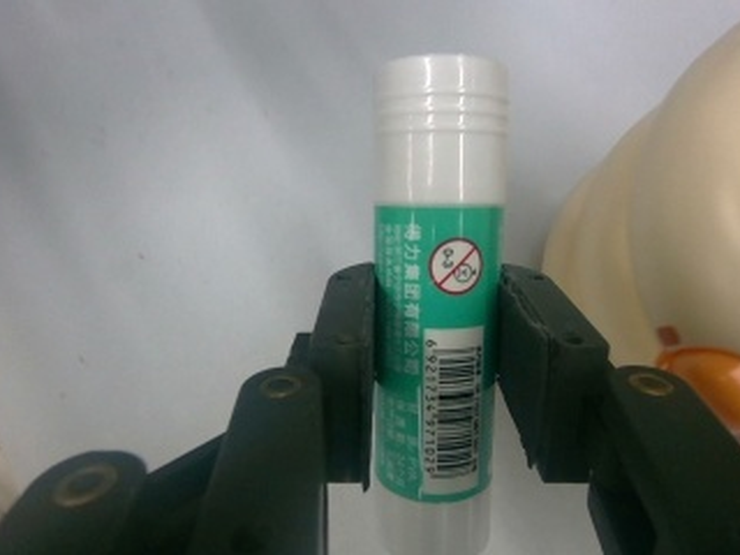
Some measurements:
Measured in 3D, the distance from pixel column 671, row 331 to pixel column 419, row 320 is 2 inches.
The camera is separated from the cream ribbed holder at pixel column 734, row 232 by 3 inches.
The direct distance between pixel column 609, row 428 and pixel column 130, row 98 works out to 8 inches.
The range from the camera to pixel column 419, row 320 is 4 inches.
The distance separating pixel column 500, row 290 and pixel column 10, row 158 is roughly 8 inches.
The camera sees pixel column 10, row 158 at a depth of 8 inches.
